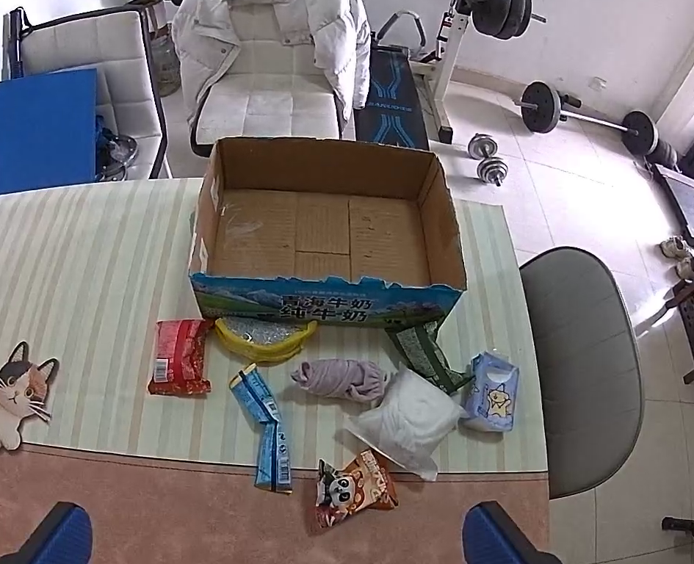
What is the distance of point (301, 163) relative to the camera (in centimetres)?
66.6

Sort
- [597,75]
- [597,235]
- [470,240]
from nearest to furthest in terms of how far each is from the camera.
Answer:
[470,240] → [597,235] → [597,75]

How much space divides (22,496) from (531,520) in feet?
2.228

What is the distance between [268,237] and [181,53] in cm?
105.0

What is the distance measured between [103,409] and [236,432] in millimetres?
181

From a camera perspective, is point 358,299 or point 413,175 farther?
point 413,175

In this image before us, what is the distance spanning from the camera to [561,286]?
64.8 centimetres

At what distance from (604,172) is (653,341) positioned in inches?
39.32

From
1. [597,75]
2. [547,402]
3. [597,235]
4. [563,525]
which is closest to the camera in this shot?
[547,402]

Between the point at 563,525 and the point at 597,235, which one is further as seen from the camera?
the point at 597,235

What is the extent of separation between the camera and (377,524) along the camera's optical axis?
0.479m

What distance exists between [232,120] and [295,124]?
0.605ft

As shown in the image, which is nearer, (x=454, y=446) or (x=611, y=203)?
(x=454, y=446)

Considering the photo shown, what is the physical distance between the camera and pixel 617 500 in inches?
48.19

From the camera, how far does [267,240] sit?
25.89 inches

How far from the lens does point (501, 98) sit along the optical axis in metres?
2.323

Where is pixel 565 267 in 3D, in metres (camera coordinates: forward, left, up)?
(0.650, -0.342, 0.036)

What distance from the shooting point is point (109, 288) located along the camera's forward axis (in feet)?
1.936

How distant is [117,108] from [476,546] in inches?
52.18

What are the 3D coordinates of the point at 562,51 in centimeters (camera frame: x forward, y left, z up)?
(206.9, -122.0, 132.2)

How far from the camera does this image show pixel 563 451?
0.551m

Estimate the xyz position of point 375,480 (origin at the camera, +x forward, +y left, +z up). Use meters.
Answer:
(0.489, -0.038, -0.228)

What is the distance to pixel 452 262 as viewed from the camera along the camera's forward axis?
0.588 metres
